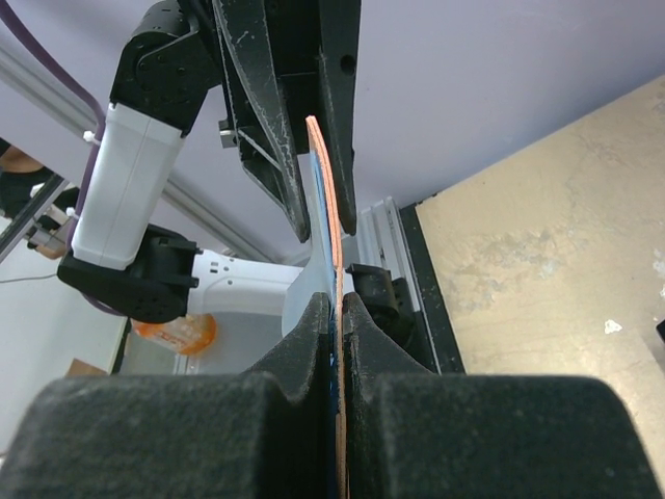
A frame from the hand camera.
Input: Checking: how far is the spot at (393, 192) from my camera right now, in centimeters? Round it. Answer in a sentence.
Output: The camera is separated from the spot at (393, 192) by 79 cm.
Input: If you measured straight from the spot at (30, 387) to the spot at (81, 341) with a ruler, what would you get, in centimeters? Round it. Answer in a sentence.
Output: The Euclidean distance from the spot at (30, 387) to the spot at (81, 341) measures 38 cm.
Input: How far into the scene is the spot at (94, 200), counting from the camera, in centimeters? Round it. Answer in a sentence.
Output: The camera is separated from the spot at (94, 200) by 35 cm.
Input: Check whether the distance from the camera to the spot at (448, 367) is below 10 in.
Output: No
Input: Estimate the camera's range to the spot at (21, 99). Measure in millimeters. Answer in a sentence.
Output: From the viewpoint of this photo, the spot at (21, 99) is 662 mm away.
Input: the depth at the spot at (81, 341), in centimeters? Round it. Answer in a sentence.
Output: The distance between the lens and the spot at (81, 341) is 253 cm.
